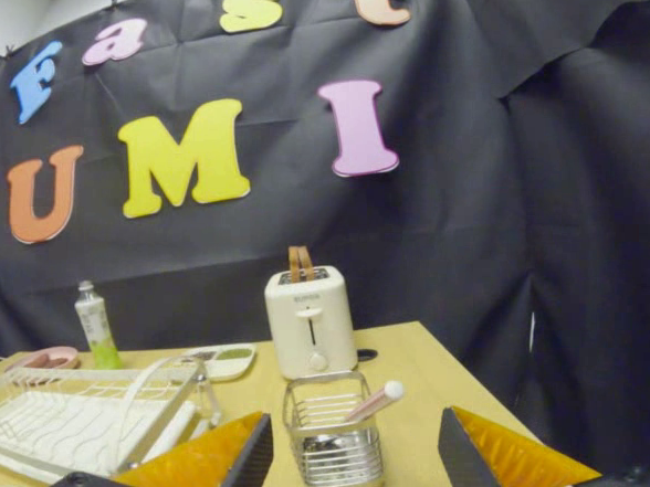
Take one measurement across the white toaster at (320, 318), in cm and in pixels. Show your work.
True size ≈ 11.9 cm
Edge pixels: (269, 328), (349, 314)
Size in the image = sqrt((349 - 269)^2 + (328 - 314)^2) = 81 px
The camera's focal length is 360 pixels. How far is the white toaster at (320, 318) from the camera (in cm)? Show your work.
Depth = focal length * true size / size in the image = 360 * 11.9 / 81 = 52.9 cm
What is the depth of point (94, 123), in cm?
70.2
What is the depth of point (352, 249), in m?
0.861
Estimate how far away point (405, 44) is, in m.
0.817
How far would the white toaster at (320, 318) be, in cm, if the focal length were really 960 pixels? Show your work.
Depth = focal length * true size / size in the image = 960 * 11.9 / 81 = 141.0 cm
